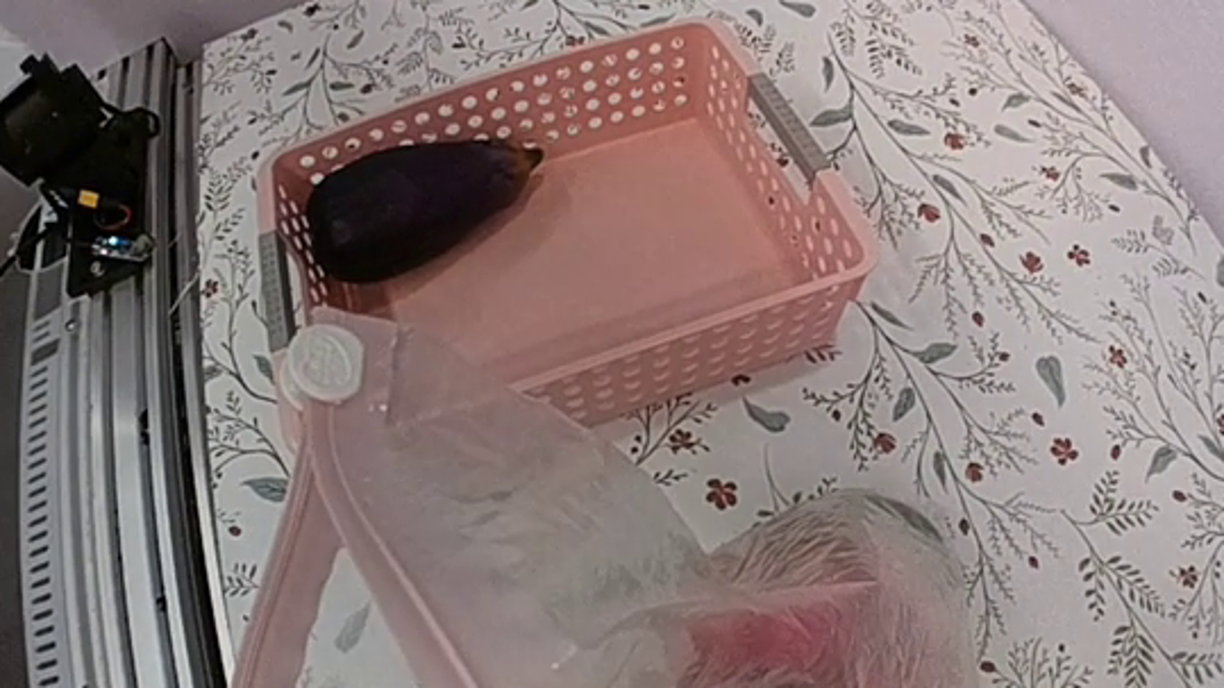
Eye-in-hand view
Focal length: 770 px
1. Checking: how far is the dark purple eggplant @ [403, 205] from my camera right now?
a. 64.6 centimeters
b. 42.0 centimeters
b.
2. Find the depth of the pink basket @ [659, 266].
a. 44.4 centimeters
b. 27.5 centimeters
a.
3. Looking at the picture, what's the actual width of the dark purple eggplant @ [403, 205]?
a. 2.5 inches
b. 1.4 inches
a.
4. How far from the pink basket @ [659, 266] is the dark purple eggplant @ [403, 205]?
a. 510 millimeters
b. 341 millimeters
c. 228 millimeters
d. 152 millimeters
d.
